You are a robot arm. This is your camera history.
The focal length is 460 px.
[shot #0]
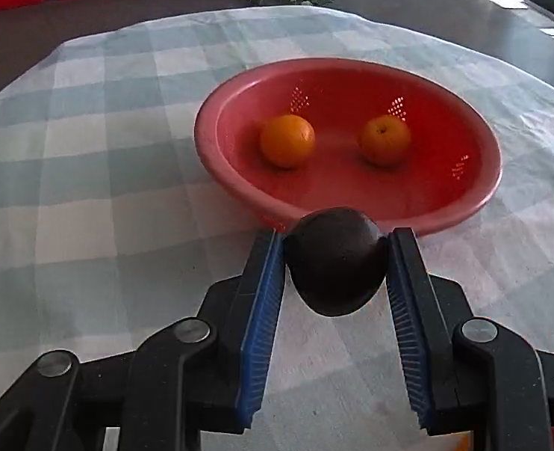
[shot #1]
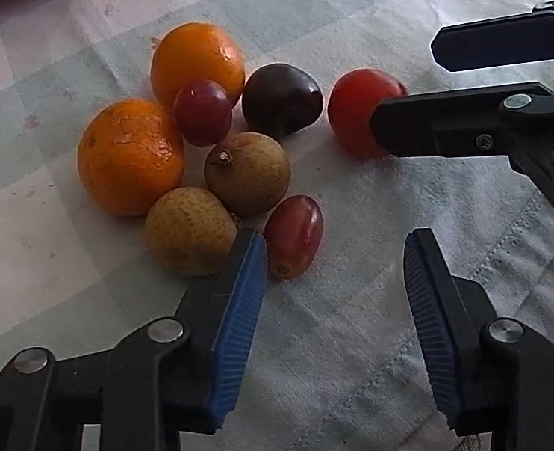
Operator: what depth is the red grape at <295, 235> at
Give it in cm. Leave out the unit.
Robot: 13.8
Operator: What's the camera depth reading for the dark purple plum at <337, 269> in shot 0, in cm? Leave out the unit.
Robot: 11.5
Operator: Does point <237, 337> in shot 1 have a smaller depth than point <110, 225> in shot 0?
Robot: Yes.
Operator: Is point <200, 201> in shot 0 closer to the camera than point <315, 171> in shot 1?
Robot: No.
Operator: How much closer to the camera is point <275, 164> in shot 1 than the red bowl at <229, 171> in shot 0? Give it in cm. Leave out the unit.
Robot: 10.7
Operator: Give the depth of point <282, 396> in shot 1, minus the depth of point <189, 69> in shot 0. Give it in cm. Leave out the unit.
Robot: -31.3
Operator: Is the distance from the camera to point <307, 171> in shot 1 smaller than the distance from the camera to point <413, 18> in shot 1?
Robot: Yes.
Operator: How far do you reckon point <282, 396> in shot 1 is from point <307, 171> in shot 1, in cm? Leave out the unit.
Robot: 8.1
